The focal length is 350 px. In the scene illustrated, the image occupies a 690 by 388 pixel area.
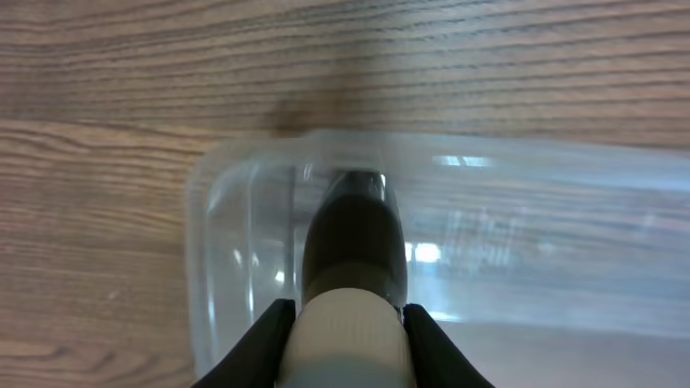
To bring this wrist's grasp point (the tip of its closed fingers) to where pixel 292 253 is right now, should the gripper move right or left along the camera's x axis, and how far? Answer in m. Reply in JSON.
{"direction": "left", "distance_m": 0.031}

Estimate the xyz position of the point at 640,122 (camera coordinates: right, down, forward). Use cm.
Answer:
(15.1, -3.7, 17.8)

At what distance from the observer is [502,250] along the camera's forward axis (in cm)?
20.4

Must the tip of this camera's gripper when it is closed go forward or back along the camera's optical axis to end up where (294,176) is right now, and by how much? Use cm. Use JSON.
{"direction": "forward", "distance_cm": 10.2}

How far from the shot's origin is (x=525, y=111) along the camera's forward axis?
180 millimetres

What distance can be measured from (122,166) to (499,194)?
217mm

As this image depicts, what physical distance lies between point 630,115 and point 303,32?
17.2 cm

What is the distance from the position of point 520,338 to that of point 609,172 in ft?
0.376

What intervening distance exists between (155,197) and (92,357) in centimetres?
14.2

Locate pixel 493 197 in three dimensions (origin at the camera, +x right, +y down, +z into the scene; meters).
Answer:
(0.082, 0.002, 0.195)

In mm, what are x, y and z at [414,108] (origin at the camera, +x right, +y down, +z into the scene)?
(36, -45, 183)

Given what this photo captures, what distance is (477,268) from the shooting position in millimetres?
209

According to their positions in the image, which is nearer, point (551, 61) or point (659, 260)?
point (551, 61)

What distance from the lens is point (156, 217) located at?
0.212 meters

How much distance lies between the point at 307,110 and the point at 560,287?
182 mm

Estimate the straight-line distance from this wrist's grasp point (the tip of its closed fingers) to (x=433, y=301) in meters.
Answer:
0.139

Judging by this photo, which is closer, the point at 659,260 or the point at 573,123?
the point at 573,123

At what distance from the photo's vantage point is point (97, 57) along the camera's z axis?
0.607 ft

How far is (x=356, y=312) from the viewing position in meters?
0.074

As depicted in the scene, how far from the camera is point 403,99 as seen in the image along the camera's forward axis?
182 millimetres

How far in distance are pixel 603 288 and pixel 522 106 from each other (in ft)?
0.404

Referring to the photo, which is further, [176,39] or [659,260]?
[659,260]

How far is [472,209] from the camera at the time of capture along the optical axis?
19.8cm

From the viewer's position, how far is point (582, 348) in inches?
8.75

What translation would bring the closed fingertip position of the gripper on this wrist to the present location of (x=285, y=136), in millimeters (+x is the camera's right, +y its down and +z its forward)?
(-32, -66, 96)
